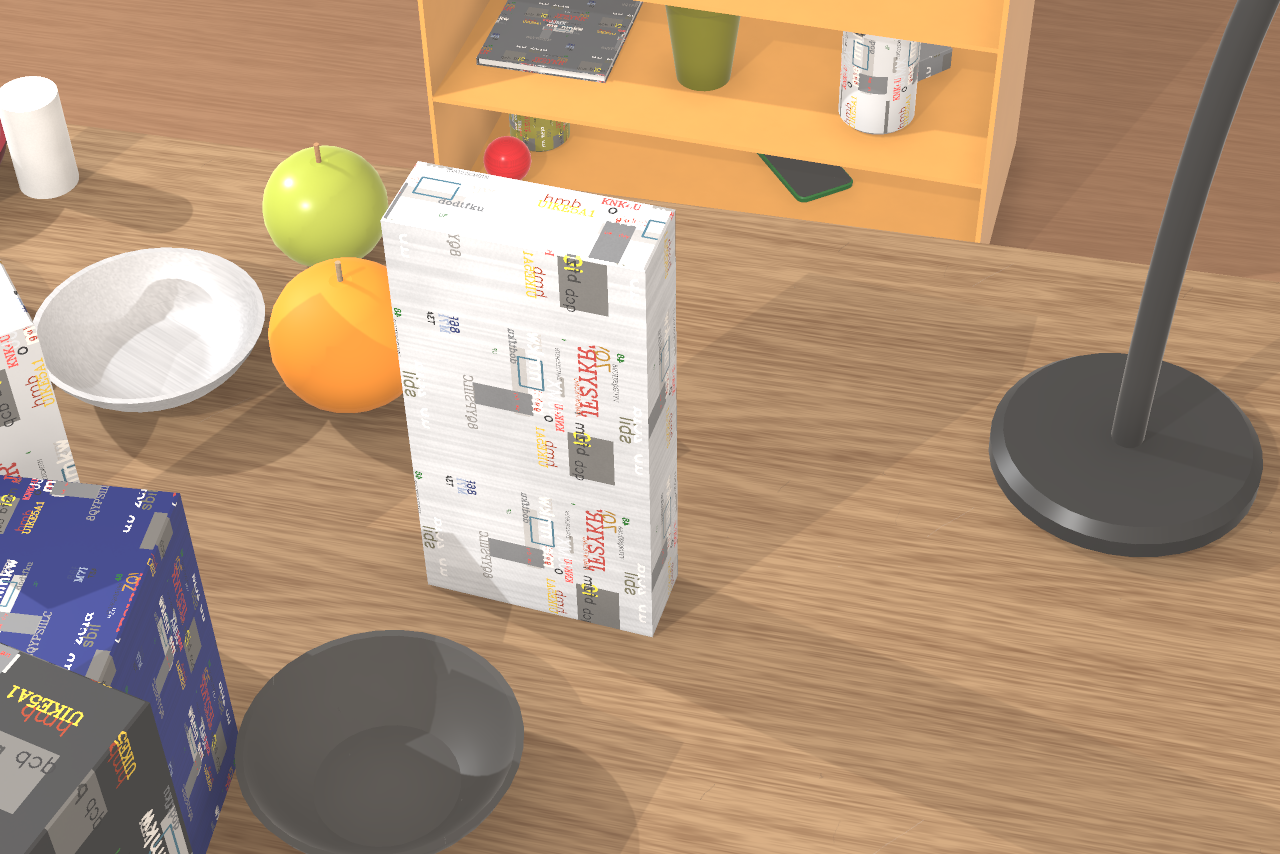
Input: I want the depth gap: how far behind the box at [539, 391] is the cylinder at [38, 137]?
Output: 0.26 metres.
Input: Please report the distance between the lens and point [736, 74].
Output: 2.35 metres.
Input: depth of point [633, 148]
Output: 2.53 metres.
